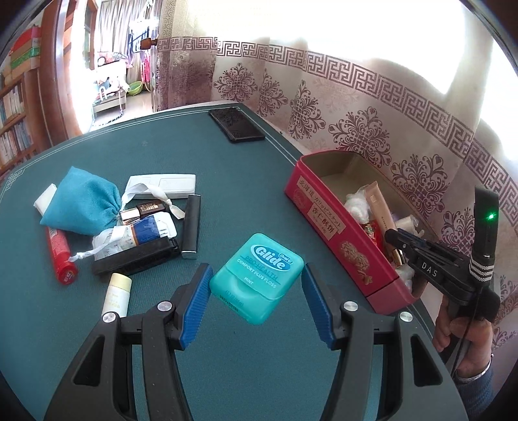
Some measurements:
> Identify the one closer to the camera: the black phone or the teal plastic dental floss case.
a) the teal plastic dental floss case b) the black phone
a
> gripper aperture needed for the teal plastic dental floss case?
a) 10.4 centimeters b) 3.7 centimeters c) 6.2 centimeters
b
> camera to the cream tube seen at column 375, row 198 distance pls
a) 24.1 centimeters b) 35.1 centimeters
a
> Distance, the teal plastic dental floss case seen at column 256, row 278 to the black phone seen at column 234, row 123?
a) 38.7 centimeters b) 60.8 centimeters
a
